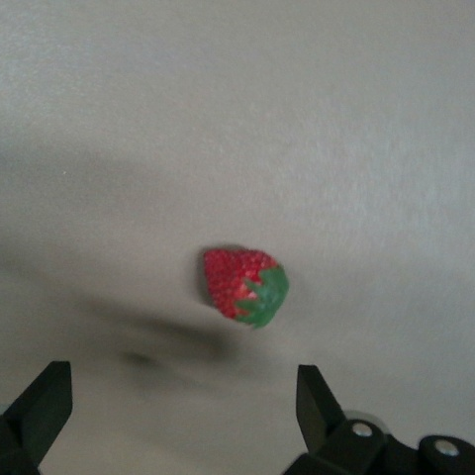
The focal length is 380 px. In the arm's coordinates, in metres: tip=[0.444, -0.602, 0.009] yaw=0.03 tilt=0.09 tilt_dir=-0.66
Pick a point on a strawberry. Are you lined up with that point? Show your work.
Strawberry: pixel (246, 281)
Where the gripper would land: (184, 369)
Offset right in the image ≈ 0.025 m
Offset up in the image ≈ 0.048 m
Image right, in the arm's axes = (cos(yaw), sin(yaw)) = (cos(0.03), sin(0.03)) = (1.000, 0.030)
Image up, in the arm's axes = (-sin(yaw), cos(yaw)) = (-0.030, 1.000)
Move = offset right · image right + offset up · image up = 0.025 · (1.000, 0.030) + 0.048 · (-0.030, 1.000) = (0.024, 0.049) m
New position = tip + move = (0.444, -0.602) + (0.024, 0.049) = (0.468, -0.553) m
Length of the move = √(0.024² + 0.049²) = 0.055 m
Lined up (within 0.02 m)? 0.055 ≥ 0.02, so no
